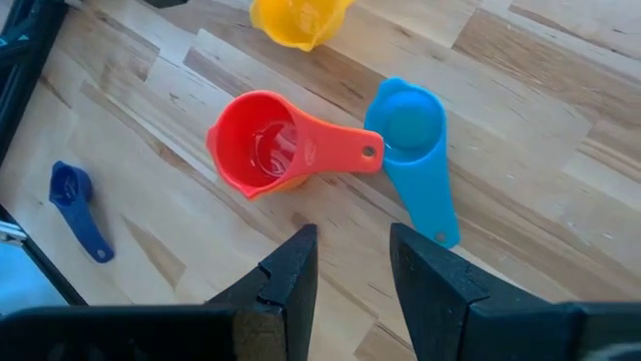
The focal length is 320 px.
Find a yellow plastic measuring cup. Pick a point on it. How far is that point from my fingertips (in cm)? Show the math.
Where the fingertips would meet: pixel (359, 237), depth ≈ 10.9 cm
Yellow plastic measuring cup: pixel (298, 23), depth ≈ 31.0 cm
Ahead = object depth − fingertip depth = 31.0 − 10.9 = 20.1 cm
Right of the fingertips ≈ -3.9 cm
Down from the fingertips ≈ -17.1 cm
Distance = √(ahead² + right² + down²) = √(20.1² + (-3.9)² + (-17.1)²) = 26.7 cm
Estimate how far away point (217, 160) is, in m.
0.274
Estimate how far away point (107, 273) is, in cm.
39.2
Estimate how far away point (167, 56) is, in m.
0.372
